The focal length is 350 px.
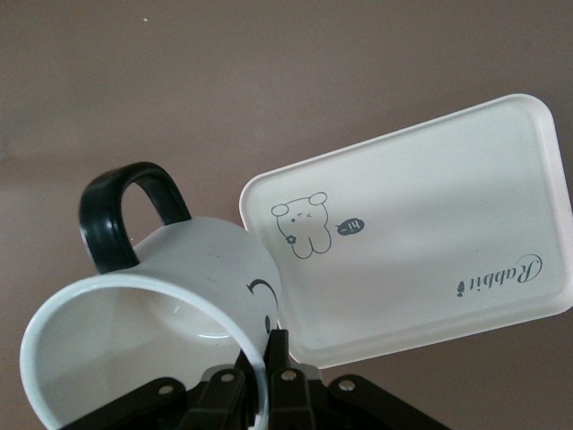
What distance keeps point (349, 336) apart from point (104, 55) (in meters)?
0.392

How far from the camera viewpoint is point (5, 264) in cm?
40.7

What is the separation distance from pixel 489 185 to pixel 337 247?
15.9 cm

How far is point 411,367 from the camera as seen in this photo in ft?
1.231

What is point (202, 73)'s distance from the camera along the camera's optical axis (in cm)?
34.8

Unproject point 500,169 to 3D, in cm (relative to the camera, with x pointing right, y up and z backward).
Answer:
(20.4, 4.7, -33.3)

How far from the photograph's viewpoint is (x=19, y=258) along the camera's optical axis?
404 mm

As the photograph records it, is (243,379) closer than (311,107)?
Yes

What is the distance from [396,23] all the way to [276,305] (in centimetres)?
29.3

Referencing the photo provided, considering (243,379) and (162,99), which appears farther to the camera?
(162,99)

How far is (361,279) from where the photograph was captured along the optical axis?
14.31 inches

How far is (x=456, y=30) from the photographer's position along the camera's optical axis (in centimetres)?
31.8

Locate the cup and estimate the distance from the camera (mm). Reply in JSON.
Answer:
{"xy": [148, 335], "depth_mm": 194}

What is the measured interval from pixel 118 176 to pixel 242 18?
27.5cm

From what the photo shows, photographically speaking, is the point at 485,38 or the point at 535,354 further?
the point at 535,354

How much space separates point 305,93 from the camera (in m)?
0.341

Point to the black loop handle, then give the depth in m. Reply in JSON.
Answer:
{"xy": [116, 211], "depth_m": 0.121}

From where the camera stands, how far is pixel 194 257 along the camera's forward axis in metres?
0.137

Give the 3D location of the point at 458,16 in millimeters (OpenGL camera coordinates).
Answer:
(156, 186, -316)
